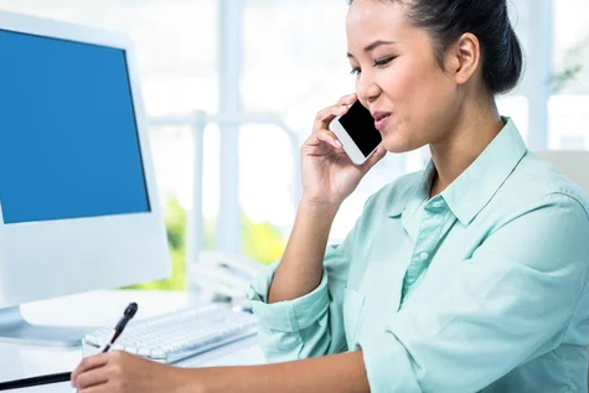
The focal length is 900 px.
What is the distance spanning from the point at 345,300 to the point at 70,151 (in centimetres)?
50

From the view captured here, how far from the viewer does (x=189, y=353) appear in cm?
126

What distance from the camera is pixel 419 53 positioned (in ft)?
3.55

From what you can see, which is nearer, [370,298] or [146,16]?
[370,298]

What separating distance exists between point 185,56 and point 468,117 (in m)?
3.28

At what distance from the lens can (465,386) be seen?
0.91 meters

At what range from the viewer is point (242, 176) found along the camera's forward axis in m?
4.25

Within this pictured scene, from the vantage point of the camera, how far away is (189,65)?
430cm

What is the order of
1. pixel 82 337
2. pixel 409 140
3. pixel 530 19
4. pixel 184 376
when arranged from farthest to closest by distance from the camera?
pixel 530 19
pixel 82 337
pixel 409 140
pixel 184 376

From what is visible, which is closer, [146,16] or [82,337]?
[82,337]

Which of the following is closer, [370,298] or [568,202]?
[568,202]

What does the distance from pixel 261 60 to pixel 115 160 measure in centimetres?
280

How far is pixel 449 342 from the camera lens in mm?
901

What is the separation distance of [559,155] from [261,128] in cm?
292

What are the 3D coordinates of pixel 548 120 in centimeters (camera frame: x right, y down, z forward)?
(111, -33, 391)

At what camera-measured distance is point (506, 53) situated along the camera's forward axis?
1.16 metres

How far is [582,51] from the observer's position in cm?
386

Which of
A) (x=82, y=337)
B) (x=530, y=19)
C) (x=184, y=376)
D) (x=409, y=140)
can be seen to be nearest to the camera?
(x=184, y=376)

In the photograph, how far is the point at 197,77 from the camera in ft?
14.1

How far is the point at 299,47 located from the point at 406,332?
11.3 ft

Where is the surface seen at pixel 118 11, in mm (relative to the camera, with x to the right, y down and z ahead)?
(-857, -899, 4354)

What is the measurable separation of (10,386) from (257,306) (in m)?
0.35

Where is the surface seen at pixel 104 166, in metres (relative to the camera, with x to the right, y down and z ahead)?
(-0.31, -0.05, 1.49)
